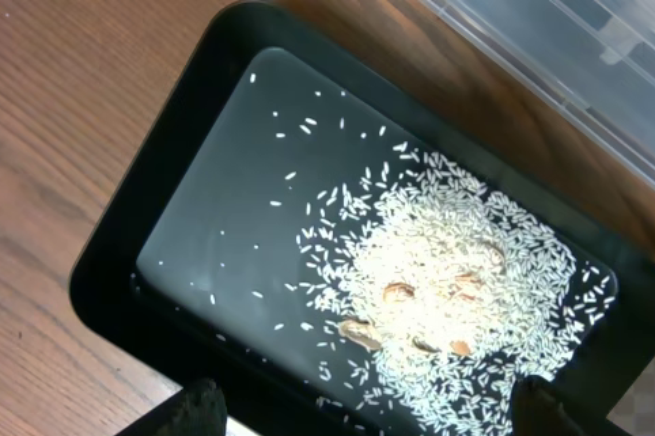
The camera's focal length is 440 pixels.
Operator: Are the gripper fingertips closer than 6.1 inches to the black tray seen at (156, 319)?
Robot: no
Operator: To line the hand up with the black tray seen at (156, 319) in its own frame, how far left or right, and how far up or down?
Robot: left 4.8 inches; down 3.3 inches
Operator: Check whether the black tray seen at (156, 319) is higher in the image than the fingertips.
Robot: yes
